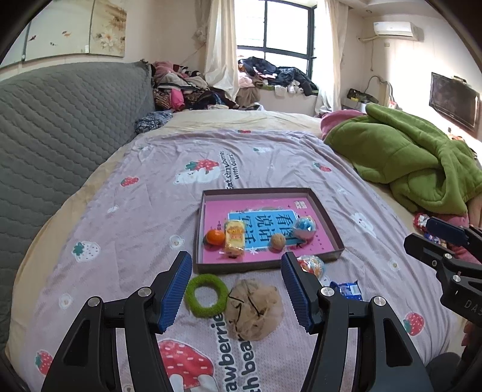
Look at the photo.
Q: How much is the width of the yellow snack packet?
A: approximately 3.8cm
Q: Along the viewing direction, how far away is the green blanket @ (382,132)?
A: approximately 54.9cm
